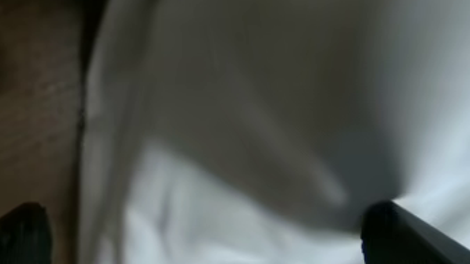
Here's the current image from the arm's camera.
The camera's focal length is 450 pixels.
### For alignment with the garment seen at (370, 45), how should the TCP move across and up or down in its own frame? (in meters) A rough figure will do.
It's 0.05 m right and 0.02 m up in the gripper's frame.

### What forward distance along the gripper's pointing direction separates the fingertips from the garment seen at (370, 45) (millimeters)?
Still 49 mm.

